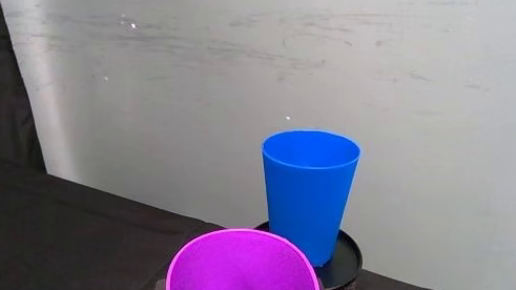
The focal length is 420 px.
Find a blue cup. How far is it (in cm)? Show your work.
Pixel: (304, 210)
Endpoints: (265, 183), (345, 205)
Size in the image = sqrt((345 - 265)**2 + (205 - 183)**2) = 83 px
Physical size ~ 5.3 cm
Distance = focal length * physical size / size in the image = 420 * 5.3 / 83 = 26.8 cm
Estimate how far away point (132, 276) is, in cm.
42.2
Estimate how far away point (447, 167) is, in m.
0.630
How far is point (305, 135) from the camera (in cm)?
29.6
